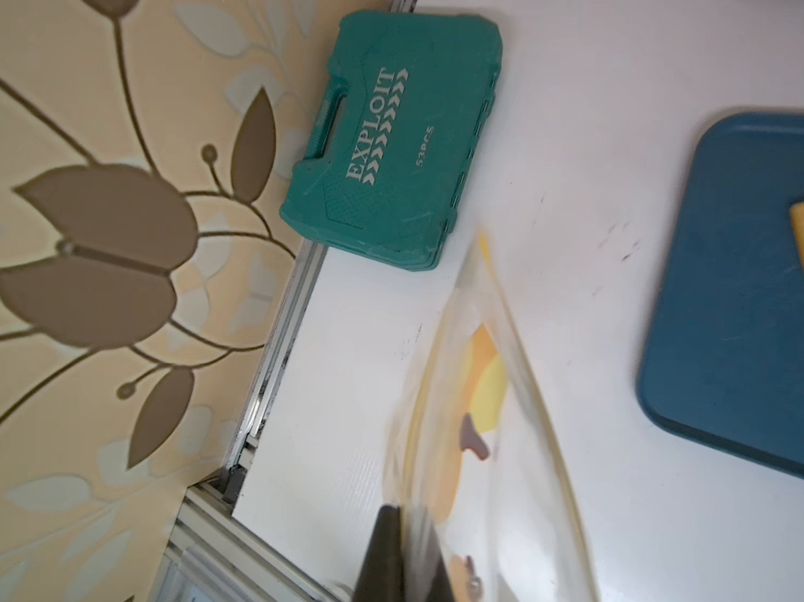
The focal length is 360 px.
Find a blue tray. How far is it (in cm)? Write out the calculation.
Position in the image: (780, 374)
Endpoints: (779, 113), (779, 469)
Apparent size = 469 − 113 = 356 px
Real size ≈ 27.6 cm
Distance = focal length × real size / apparent size = 360 × 27.6 / 356 = 27.9 cm
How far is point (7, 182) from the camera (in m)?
0.23
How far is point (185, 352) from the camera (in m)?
0.39
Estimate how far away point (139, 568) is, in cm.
44.9
